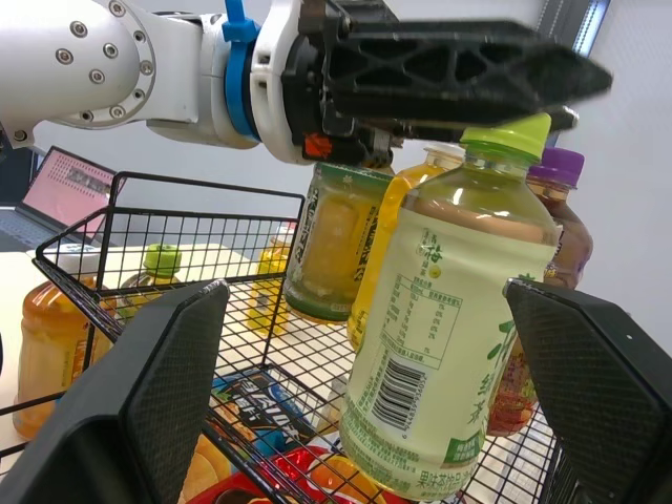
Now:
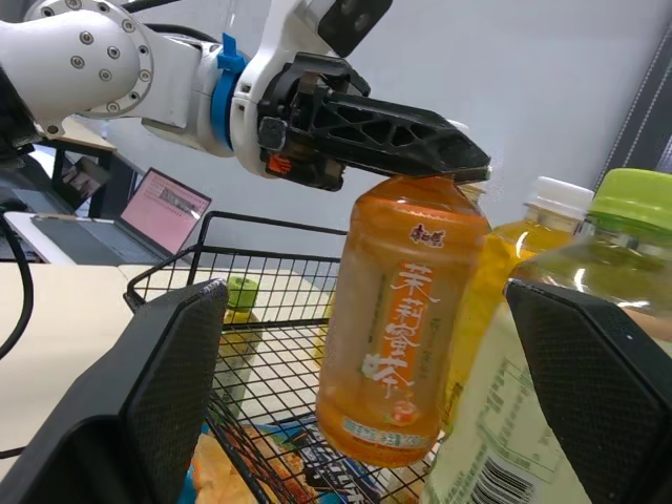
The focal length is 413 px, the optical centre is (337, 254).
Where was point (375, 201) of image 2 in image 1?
moved
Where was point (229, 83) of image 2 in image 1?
moved
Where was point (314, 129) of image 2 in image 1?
moved
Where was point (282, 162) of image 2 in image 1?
moved
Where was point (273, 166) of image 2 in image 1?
moved
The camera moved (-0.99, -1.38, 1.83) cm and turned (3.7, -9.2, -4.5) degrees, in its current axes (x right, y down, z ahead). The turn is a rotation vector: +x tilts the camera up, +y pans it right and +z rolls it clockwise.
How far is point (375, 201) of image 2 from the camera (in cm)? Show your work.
In image 1: it moved, so can't triangulate
Estimated depth ~ 16.2 cm
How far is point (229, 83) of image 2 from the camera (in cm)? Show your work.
In image 1: it moved, so can't triangulate
Estimated depth ~ 22.5 cm
